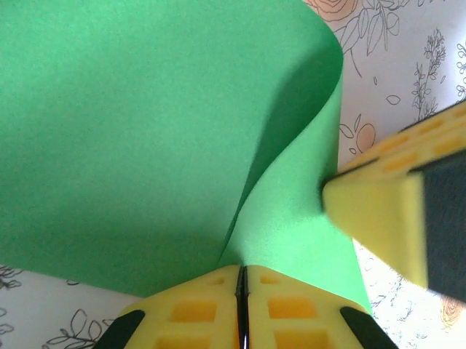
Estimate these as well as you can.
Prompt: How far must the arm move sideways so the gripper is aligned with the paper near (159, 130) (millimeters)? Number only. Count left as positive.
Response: +22

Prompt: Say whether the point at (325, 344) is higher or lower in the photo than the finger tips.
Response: lower

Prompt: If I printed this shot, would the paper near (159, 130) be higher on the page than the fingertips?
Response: yes

